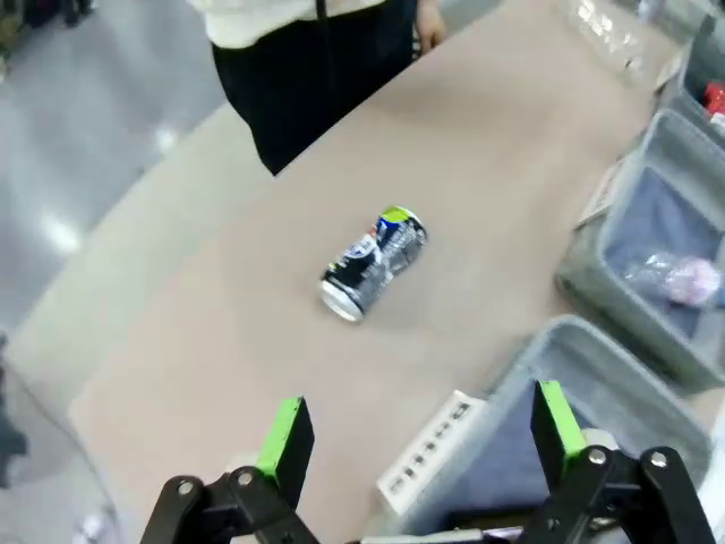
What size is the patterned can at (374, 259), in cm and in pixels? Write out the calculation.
Actual size ≈ 11.6 cm
Edges: (330, 308), (414, 217)
Size in the image = √((414 − 330)² + (308 − 217)²) = 124 px
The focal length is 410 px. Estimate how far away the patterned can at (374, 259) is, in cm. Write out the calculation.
Distance = focal length × actual size / size in the image = 410 × 11.6 / 124 = 38.4 cm
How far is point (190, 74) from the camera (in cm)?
174.0
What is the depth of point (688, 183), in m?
0.42
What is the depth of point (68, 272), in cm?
143.5
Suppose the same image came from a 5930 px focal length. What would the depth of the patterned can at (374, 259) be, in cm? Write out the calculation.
Distance = focal length × actual size / size in the image = 5930 × 11.6 / 124 = 554.7 cm
